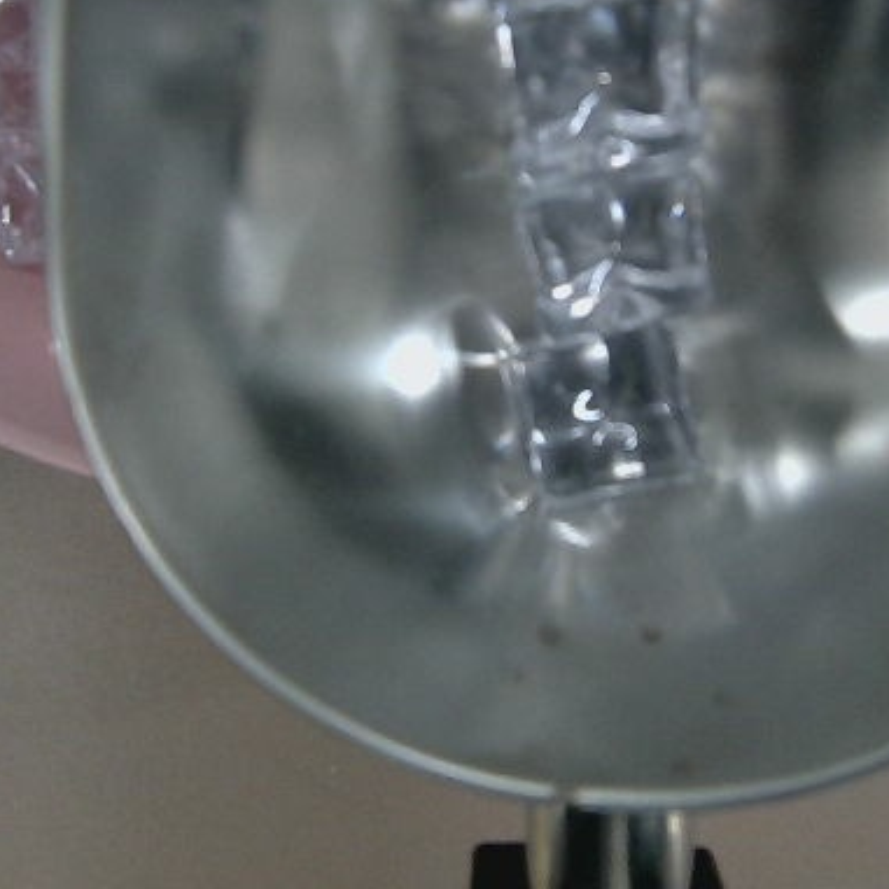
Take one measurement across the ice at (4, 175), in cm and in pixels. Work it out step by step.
Real span ~ 2.3 cm
Edges: (4, 127), (4, 257)
Apparent span = 257 - 127 = 130 px
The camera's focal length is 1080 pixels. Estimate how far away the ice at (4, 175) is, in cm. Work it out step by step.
Depth = focal length * real span / apparent span = 1080 * 2.3 / 130 = 19.1 cm
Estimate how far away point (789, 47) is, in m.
0.182
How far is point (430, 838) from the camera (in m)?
0.271
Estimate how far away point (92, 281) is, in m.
0.176
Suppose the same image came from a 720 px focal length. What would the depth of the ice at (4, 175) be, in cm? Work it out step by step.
Depth = focal length * real span / apparent span = 720 * 2.3 / 130 = 12.7 cm
